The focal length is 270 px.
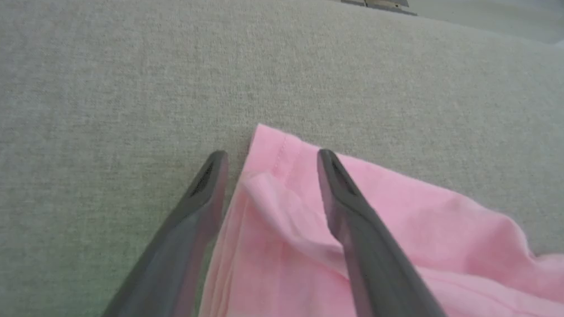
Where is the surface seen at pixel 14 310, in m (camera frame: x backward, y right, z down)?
(-0.091, -0.098, 0.056)

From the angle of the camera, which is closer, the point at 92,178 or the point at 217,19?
the point at 92,178

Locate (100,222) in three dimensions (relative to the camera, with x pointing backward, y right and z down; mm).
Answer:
(-109, -76, 27)

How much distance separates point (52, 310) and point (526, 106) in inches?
13.37

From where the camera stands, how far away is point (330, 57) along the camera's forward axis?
186mm

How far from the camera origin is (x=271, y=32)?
0.178m

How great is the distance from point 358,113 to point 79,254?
16.0 cm

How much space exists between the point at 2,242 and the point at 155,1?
0.153 meters

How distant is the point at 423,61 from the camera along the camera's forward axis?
0.216m

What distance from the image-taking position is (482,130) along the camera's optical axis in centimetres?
20.4

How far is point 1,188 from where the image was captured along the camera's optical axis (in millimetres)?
102

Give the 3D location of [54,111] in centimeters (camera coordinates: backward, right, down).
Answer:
(-11.9, -10.9, -2.2)

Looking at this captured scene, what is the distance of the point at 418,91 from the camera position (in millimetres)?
199

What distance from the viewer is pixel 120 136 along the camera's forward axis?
0.124 m

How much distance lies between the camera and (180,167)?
12.7 centimetres

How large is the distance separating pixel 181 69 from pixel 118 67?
0.109ft

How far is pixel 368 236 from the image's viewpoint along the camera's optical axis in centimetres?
7.2

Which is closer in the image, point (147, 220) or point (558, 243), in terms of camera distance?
point (147, 220)

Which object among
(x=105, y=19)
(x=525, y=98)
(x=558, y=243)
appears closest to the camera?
(x=105, y=19)

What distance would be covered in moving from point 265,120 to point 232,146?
25 millimetres

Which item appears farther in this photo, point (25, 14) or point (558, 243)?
point (558, 243)

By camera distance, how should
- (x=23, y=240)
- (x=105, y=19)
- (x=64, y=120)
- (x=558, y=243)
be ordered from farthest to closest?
1. (x=558, y=243)
2. (x=105, y=19)
3. (x=64, y=120)
4. (x=23, y=240)

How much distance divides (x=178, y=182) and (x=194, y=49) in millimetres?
84
